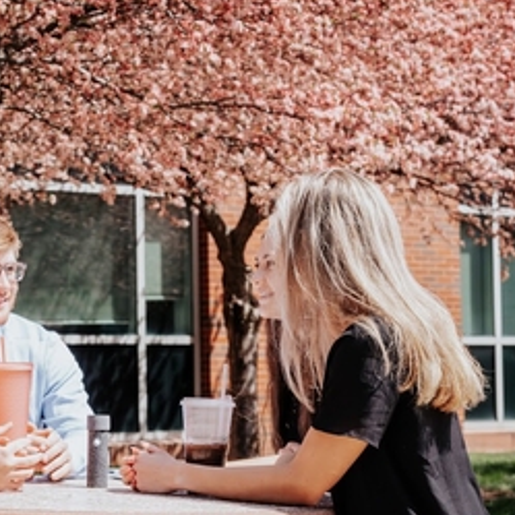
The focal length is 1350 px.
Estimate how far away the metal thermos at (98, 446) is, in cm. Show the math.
Edge pixels: (99, 414), (97, 488)
Physical span across the view ~ 17.8 cm
Apparent span = sqrt((99 - 97)**2 + (488 - 414)**2) = 74 px
Depth = focal length * physical span / apparent span = 1350 * 17.8 / 74 = 324.7 cm
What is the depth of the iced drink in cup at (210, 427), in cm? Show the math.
Edge pixels: (207, 397), (207, 465)
Physical span across the view ~ 15.9 cm
Apparent span = 465 - 397 = 68 px
Depth = focal length * physical span / apparent span = 1350 * 15.9 / 68 = 315.7 cm
